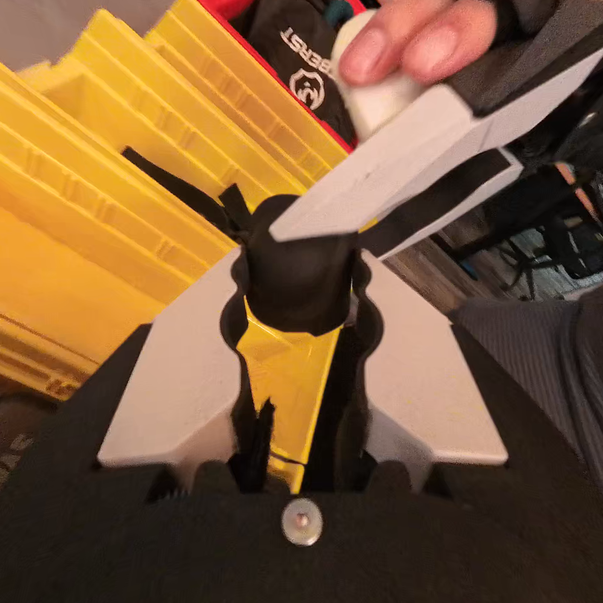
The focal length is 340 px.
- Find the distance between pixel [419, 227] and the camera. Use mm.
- 149 mm
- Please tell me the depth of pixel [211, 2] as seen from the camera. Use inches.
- 13.3 in
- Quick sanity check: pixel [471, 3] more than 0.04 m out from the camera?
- Yes
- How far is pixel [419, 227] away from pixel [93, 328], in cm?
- 23.7 cm
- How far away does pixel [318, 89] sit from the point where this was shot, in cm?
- 47.8 cm
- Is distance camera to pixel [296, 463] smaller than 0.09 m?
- No
